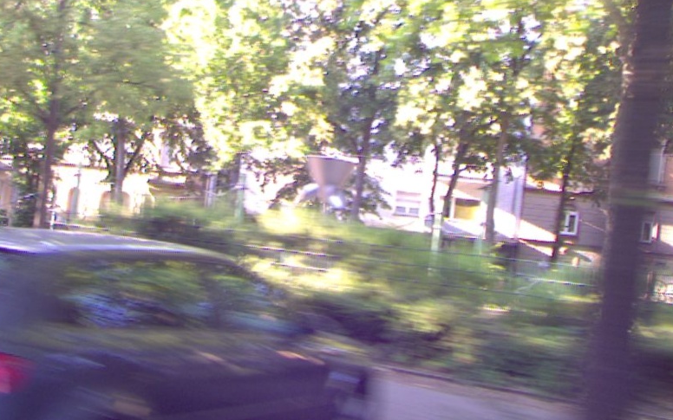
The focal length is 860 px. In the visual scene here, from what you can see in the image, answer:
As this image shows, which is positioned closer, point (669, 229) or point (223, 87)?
point (669, 229)

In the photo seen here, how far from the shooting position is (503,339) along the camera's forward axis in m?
10.1

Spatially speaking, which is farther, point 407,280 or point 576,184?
point 576,184

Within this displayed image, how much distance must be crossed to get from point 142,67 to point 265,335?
586 inches

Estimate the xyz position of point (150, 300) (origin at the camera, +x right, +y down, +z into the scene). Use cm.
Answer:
(-99, 47, 451)

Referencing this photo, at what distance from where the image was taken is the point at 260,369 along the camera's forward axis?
4.64 m

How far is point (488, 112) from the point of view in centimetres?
3589

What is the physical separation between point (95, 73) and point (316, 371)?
14.9m

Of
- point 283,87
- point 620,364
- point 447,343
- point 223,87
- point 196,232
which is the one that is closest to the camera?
point 620,364

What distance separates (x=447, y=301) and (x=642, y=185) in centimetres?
663

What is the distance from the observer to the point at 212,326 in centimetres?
445

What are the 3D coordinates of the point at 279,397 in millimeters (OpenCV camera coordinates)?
(-325, 1032, 4802)

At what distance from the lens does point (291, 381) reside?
16.2ft

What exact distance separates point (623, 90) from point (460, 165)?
39.4m

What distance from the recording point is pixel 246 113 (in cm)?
3066

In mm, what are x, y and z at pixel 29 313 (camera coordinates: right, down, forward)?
(-1239, 401, 3378)

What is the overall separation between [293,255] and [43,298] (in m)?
9.09

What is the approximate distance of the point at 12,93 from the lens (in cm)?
1947

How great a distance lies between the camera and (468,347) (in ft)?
33.0

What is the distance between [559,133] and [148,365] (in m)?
42.8

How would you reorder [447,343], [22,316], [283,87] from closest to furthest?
[22,316] < [447,343] < [283,87]

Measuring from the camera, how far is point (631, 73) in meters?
4.30

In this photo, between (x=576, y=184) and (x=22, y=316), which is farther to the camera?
(x=576, y=184)
